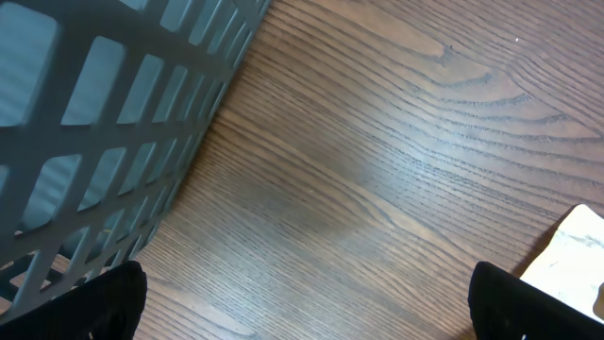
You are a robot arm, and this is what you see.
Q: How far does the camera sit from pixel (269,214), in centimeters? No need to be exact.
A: 26
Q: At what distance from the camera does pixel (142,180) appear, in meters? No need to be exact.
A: 0.17
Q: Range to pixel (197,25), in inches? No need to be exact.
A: 6
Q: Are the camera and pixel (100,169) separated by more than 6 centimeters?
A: Yes.
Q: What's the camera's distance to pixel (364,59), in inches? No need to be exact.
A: 9
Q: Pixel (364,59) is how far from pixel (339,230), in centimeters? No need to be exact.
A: 14
